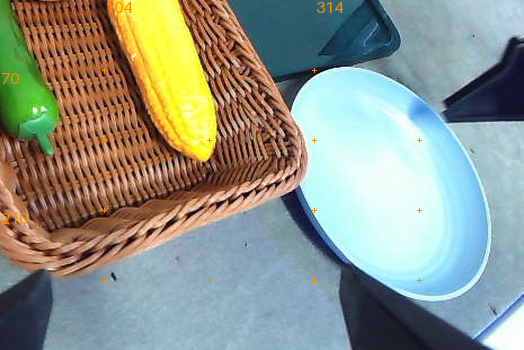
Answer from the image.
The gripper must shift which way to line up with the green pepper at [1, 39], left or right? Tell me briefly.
My answer: left.
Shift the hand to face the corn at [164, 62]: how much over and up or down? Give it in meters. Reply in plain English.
0.022 m to the left and 0.014 m up to line up with the corn at [164, 62].
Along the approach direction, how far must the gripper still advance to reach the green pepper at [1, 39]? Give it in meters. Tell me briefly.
Still 0.192 m.
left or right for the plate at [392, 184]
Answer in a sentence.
I'd say right.
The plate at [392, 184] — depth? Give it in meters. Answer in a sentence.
It's roughly 0.438 m from the lens.
